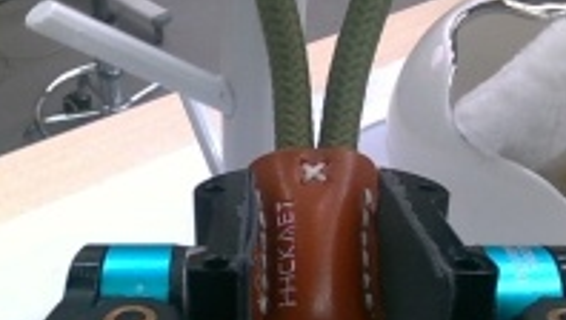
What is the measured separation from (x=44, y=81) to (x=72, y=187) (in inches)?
51.03

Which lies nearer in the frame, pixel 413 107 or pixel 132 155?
pixel 413 107

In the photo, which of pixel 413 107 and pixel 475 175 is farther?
pixel 413 107

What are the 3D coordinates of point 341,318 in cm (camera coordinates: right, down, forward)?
(0.9, 2.5, 9.7)

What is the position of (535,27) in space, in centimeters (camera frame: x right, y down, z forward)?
(10.2, -5.3, 25.9)

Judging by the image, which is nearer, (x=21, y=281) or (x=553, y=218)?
(x=553, y=218)

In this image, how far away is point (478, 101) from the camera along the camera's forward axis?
0.223 meters

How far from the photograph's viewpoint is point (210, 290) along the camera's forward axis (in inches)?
3.00

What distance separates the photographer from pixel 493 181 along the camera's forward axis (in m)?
0.224

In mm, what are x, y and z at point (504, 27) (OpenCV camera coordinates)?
(89, -53, 259)

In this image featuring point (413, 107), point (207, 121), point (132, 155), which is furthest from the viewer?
point (132, 155)

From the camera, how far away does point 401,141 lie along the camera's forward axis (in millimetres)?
258

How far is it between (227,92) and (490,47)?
145 millimetres

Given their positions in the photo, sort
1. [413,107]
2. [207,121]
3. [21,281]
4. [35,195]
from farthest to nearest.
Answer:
[35,195]
[21,281]
[413,107]
[207,121]

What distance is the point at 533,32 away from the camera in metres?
0.260

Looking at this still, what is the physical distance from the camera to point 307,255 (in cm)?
10.0

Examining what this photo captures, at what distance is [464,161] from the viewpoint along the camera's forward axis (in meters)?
0.228

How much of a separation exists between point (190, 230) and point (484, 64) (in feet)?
0.508

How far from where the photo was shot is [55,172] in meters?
0.340

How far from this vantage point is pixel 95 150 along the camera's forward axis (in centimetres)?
36.2

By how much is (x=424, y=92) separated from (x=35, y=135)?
4.095 ft

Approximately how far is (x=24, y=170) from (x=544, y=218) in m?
0.265

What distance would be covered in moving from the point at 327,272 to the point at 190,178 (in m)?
0.245
